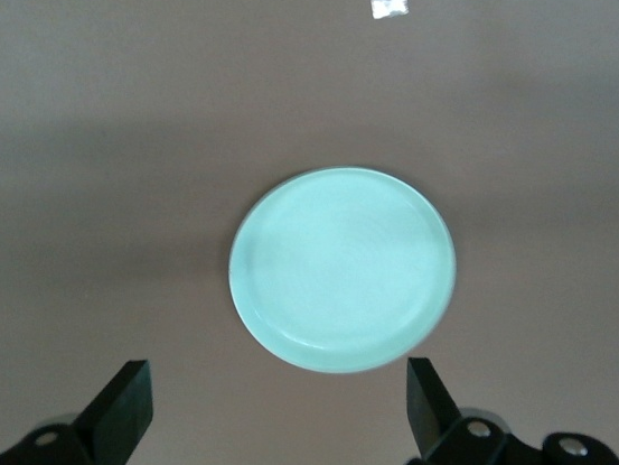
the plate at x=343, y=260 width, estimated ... 7.5 in
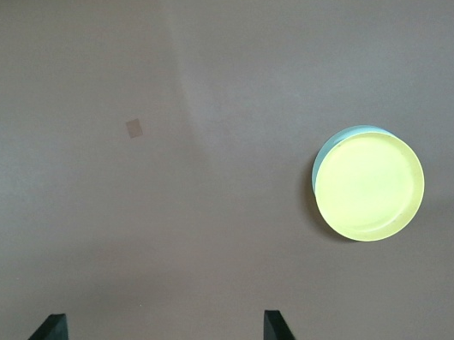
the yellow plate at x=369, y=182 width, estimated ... 7.3 in
